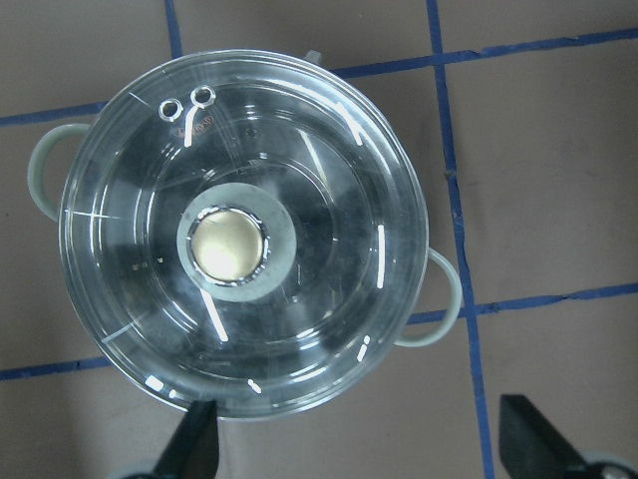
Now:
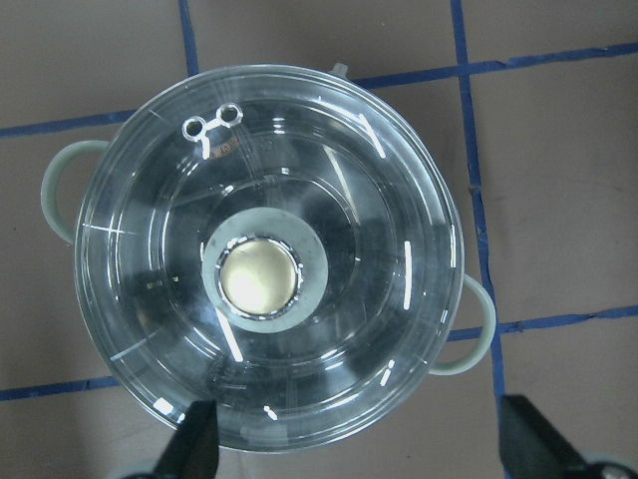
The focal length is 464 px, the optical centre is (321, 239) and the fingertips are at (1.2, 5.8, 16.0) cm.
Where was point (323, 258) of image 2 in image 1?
[291, 231]
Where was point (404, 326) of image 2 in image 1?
[374, 300]
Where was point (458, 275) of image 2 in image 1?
[423, 249]
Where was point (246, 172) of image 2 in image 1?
[228, 157]
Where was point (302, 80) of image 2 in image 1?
[273, 64]
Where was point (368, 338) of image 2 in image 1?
[344, 316]
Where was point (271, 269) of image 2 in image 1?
[239, 237]
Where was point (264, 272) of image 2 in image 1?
[232, 240]
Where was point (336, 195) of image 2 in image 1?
[313, 178]
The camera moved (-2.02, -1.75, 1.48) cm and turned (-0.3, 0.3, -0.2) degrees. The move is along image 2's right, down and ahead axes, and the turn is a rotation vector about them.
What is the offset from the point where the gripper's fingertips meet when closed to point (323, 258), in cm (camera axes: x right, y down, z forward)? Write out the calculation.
Match in image 1: (291, 231)
Lens distortion: small
Without the rotation = (291, 231) rotated by (0.3, -0.3, 0.2) degrees = (289, 228)
Disparity in x = 289 - 323 = -34 px
Pixels from centre = 289 - 321 = -32 px
Depth = (focal length * move right - pixels from centre * move ahead) / disparity = (464 * (-2.02) - (-32) * 1.48) / (-34) = (-937.28 - (-47.36)) / (-34) = -889.92 / (-34) = 26.2 cm
Right of the camera = (x - centre x) * depth / focal length = (323 - 321) * 26.2 / 464 = 0.1 cm
Down from the camera = (y - centre y) * depth / focal length = (258 - 239) * 26.2 / 464 = 1.1 cm
Offset = (right, down, depth) - fingertips = (0.1, 1.1, 26.2) - (1.2, 5.8, 16.0) = (-1.1, -4.7, 10.2) cm
If I closed now, would that point be between the fingertips? no
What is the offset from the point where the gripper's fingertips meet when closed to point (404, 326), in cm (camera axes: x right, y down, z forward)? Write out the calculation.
Match in image 1: (374, 300)
Lens distortion: small
Without the rotation = (374, 300) rotated by (0.3, -0.3, 0.2) degrees = (371, 298)
Disparity in x = 371 - 404 = -33 px
Pixels from centre = 371 - 321 = 50 px
Depth = (focal length * move right - pixels from centre * move ahead) / disparity = (464 * (-2.02) - 50 * 1.48) / (-33) = (-937.28 - 74) / (-33) = -1011.28 / (-33) = 30.6 cm
Right of the camera = (x - centre x) * depth / focal length = (404 - 321) * 30.6 / 464 = 5.5 cm
Down from the camera = (y - centre y) * depth / focal length = (326 - 239) * 30.6 / 464 = 5.7 cm
Offset = (right, down, depth) - fingertips = (5.5, 5.7, 30.6) - (1.2, 5.8, 16.0) = (4.3, -0.1, 14.6) cm
If I closed now, would that point be between the fingertips? no
